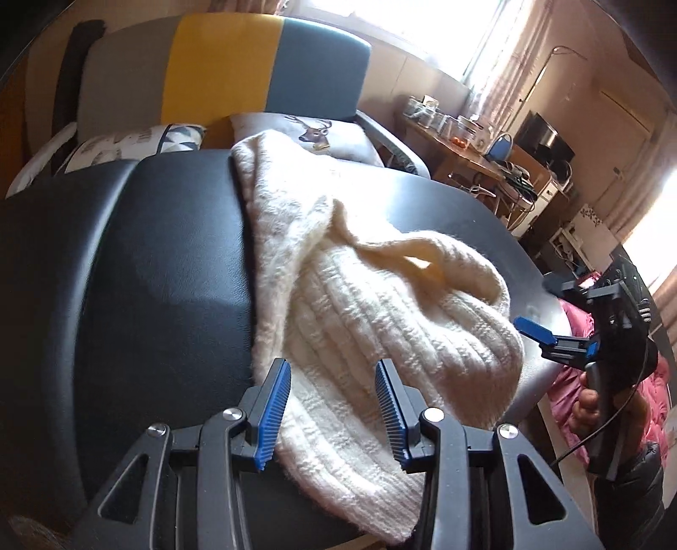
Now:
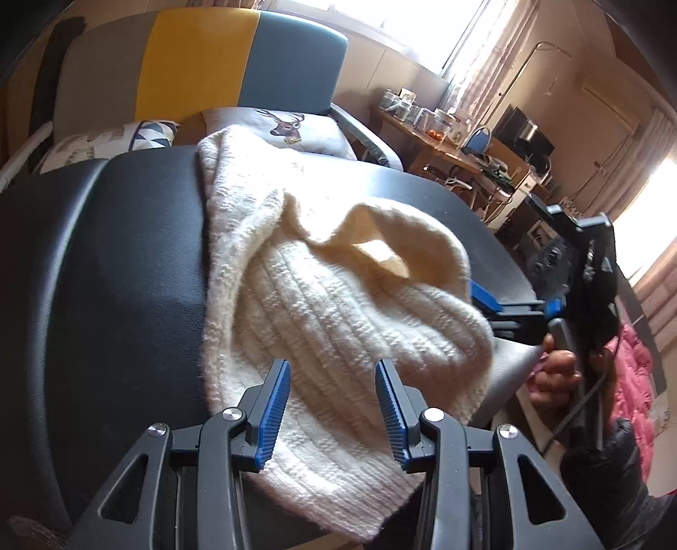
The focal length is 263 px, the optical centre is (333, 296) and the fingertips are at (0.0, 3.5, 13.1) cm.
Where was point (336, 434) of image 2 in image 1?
[380, 437]
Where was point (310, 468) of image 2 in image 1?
[354, 470]
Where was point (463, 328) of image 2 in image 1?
[499, 337]
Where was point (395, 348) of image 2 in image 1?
[441, 353]
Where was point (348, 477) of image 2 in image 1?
[390, 478]
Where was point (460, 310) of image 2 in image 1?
[497, 320]
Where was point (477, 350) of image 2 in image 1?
[510, 359]
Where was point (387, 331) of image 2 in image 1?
[434, 336]
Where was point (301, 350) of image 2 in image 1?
[351, 353]
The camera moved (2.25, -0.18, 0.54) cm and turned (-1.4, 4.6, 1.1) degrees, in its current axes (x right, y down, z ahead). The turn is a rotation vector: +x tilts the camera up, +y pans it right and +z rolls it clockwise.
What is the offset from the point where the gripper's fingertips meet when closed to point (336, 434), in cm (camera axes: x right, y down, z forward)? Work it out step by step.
In image 1: (380, 437)
Lens distortion: too large to triangulate
Depth by eye ≈ 18.1 cm
Right of the camera ≈ 0.2 cm
Down from the camera ≈ 10.5 cm
From the fingertips = (right, down, depth) - fingertips = (0.2, 10.5, 18.1) - (0.0, 3.5, 13.1) = (0.2, 7.0, 5.0) cm
Between the fingers? no
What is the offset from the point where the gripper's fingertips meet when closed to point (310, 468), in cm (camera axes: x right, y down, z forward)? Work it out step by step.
In image 1: (354, 470)
Lens distortion: too large to triangulate
Depth by eye ≈ 15.9 cm
Right of the camera ≈ -1.7 cm
Down from the camera ≈ 12.4 cm
From the fingertips = (right, down, depth) - fingertips = (-1.7, 12.4, 15.9) - (0.0, 3.5, 13.1) = (-1.7, 8.9, 2.8) cm
Between the fingers? no
